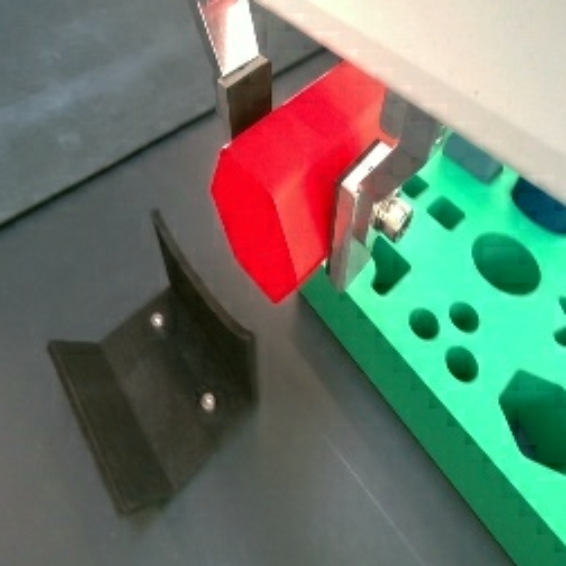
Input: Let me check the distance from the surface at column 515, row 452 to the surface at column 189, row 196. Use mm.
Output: 338 mm
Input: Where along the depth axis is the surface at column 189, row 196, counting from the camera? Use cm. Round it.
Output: 39 cm
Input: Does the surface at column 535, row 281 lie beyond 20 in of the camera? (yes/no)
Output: no
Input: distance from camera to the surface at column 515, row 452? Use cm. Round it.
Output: 21 cm
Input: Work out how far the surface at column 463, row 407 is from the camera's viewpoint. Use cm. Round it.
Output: 22 cm
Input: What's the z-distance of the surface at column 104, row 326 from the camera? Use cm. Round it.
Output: 31 cm
